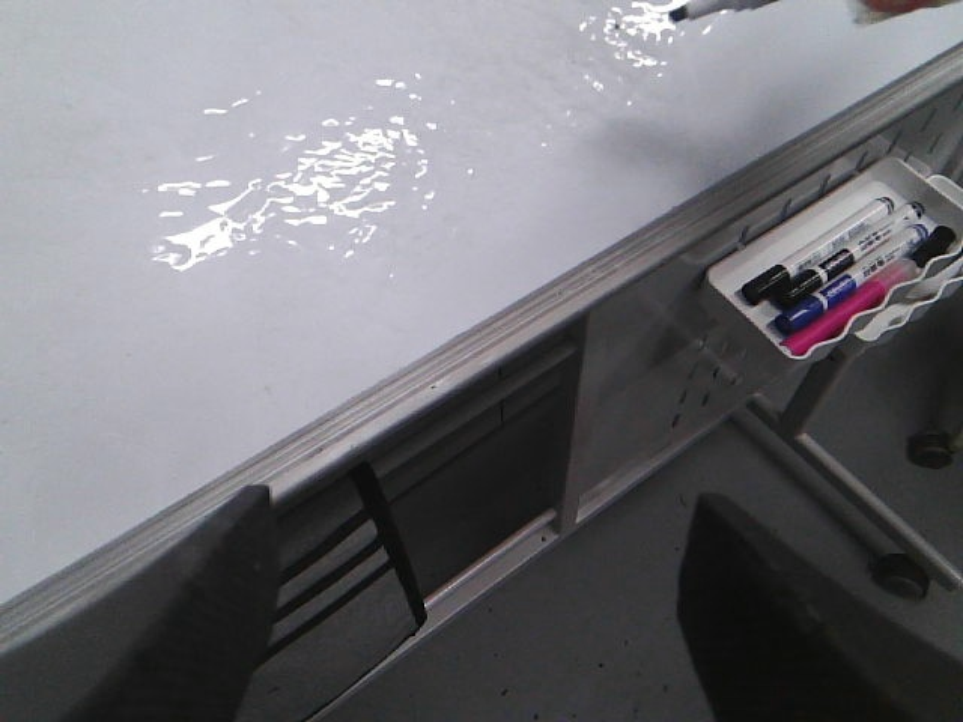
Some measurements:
(1) left/right distance from the fingertips to the marker located at [771, 282]
Answer in a sentence.
Solution: Lining my fingers up with the marker located at [771, 282] takes a sideways move of 202 millimeters right.
(2) Determine the axial distance between the fingertips and the marker located at [771, 282]. Answer in a sentence.
Solution: The fingertips would come level with the marker located at [771, 282] after a forward move of 388 millimeters.
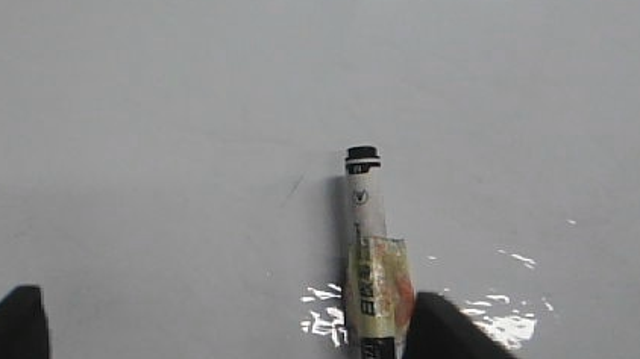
(3) left/right distance from the fingertips to the marker
Answer in a sentence.
Solution: Lining my fingers up with the marker takes a sideways move of 62 millimeters right.
(4) Determine the axial distance between the fingertips and the marker. Answer in a sentence.
Solution: The fingertips would come level with the marker after a forward move of 169 millimeters.
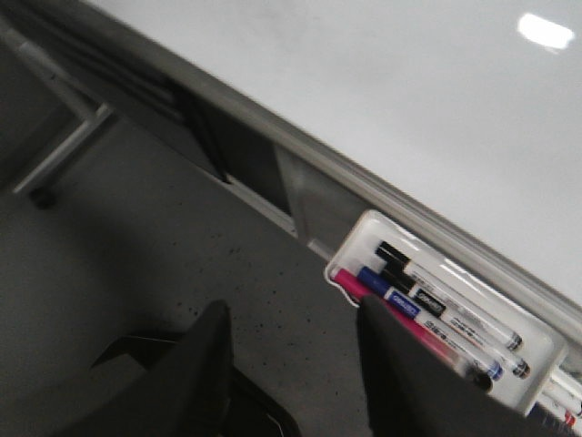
(5) left/right distance from the fingertips to the marker located at [391, 295]
Answer in a sentence.
Solution: Lining my fingers up with the marker located at [391, 295] takes a sideways move of 92 millimeters right.
(6) Determine the axial distance between the fingertips and the marker located at [391, 295]. Answer in a sentence.
Solution: The fingertips would come level with the marker located at [391, 295] after a forward move of 257 millimeters.
